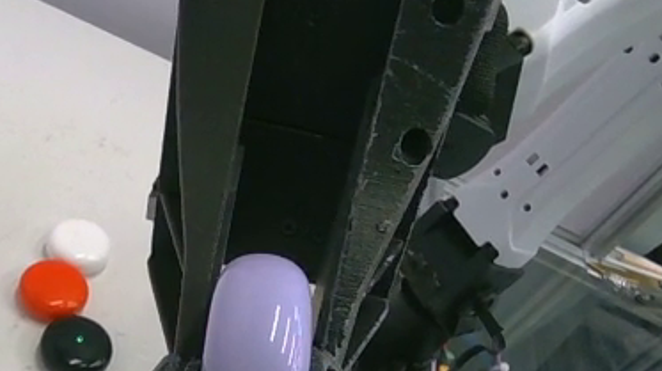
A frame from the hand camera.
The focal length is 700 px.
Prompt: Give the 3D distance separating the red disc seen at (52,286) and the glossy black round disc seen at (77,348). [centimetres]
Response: 5.4 centimetres

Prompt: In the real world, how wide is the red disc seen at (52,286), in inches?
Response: 1.9 inches

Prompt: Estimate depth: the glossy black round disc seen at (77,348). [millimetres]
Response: 467 millimetres

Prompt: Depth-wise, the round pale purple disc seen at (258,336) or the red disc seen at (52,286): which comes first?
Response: the round pale purple disc

